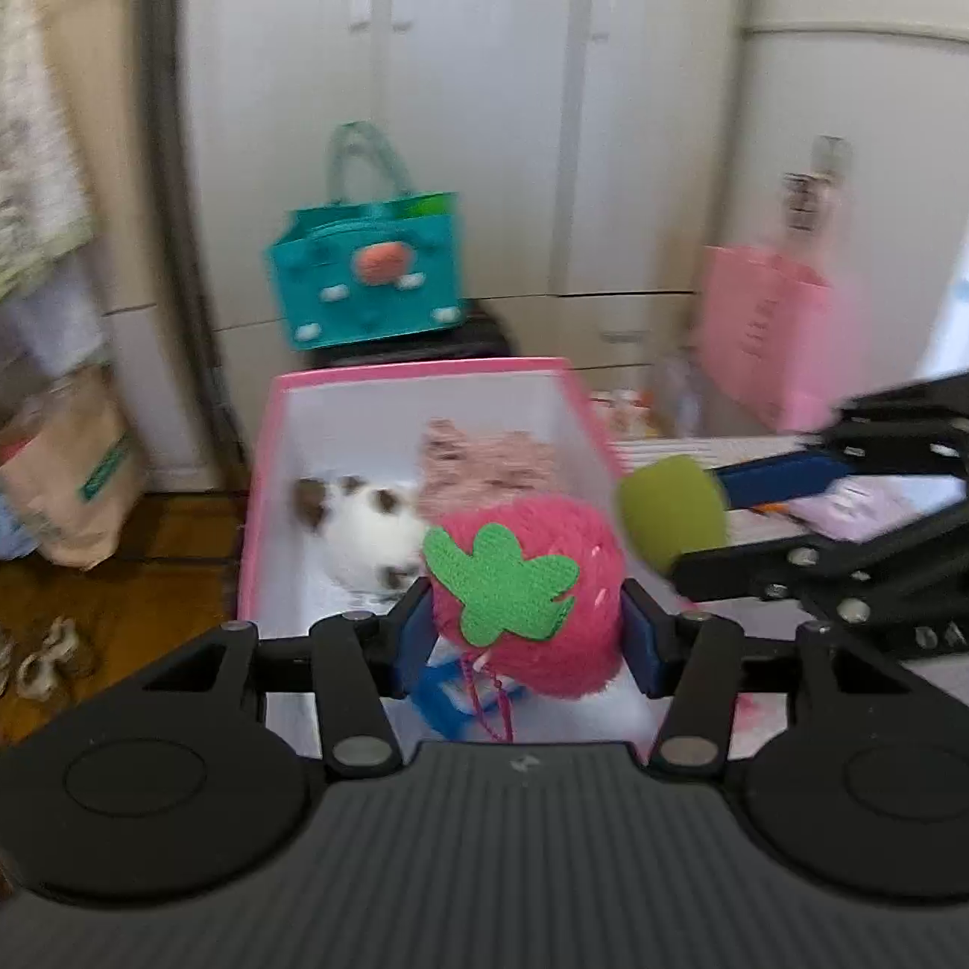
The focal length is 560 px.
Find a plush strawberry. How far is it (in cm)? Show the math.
Pixel: (528, 577)
Edges: (515, 501), (546, 695)
Apparent span = sqrt((546 - 515)**2 + (695 - 501)**2) = 196 px
True span ~ 5.3 cm
Distance from the camera = focal length * true span / apparent span = 560 * 5.3 / 196 = 15.1 cm
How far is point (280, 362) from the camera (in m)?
1.047
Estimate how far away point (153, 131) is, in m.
0.758
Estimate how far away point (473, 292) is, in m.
1.078
